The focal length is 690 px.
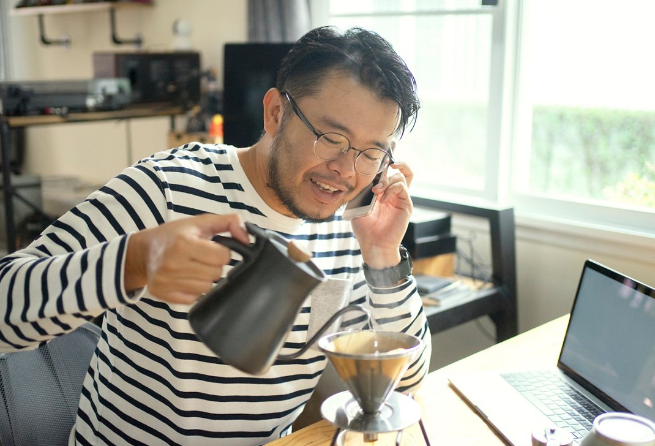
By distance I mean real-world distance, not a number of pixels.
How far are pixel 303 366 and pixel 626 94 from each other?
1.41m

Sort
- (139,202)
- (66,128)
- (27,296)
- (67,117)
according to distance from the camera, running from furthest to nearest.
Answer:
(66,128) → (67,117) → (139,202) → (27,296)

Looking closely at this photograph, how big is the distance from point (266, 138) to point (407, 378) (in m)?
0.52

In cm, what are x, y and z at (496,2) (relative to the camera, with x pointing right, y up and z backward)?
(56, 73, -227)

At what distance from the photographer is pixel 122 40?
12.8 ft

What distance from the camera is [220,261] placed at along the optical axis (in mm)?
843

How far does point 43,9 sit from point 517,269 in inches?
125

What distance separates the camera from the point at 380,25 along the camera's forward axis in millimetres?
2734

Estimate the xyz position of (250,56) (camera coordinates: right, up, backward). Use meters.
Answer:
(-0.29, 0.61, -2.54)

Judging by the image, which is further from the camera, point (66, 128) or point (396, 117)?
point (66, 128)

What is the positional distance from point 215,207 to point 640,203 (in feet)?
4.62

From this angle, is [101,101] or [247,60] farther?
[101,101]

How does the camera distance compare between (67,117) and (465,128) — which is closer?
(465,128)

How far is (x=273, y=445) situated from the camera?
116cm

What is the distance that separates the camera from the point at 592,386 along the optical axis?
133 centimetres

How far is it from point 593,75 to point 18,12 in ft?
11.6

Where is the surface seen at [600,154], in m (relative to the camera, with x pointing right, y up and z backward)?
(0.86, 0.22, -2.18)

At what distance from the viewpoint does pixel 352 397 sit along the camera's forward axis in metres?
0.85

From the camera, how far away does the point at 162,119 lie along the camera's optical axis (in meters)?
3.68

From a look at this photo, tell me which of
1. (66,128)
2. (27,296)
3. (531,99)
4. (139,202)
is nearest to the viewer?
(27,296)

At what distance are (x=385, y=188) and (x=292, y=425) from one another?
22.5 inches

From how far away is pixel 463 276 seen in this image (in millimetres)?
2330

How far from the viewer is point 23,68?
482 centimetres
